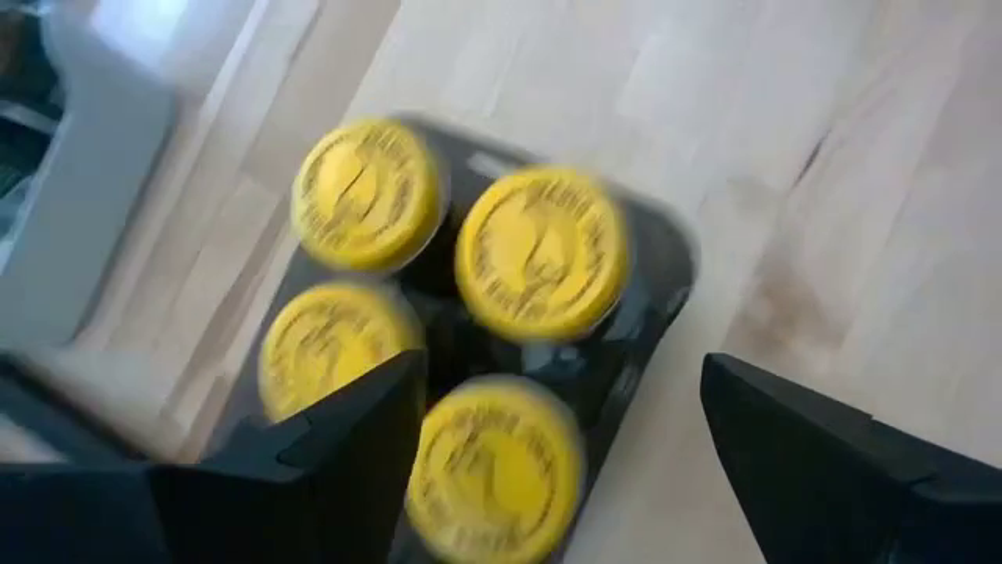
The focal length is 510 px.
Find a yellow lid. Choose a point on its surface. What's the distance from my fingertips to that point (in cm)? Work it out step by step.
Where the fingertips would meet: pixel (552, 375), depth ≈ 11.0 cm
Yellow lid: pixel (540, 245), depth ≈ 14.3 cm
Ahead = object depth - fingertip depth = 14.3 - 11.0 = 3.3 cm
Right of the fingertips ≈ 0.0 cm
Down from the fingertips ≈ -3.1 cm
Total distance = √(ahead² + right² + down²) = √(3.3² + 0.0² + (-3.1)²) = 4.5 cm
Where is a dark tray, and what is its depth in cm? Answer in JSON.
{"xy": [652, 282], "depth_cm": 18.4}
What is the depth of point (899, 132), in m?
0.235
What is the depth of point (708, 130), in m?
0.252
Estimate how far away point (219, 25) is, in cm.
31.6
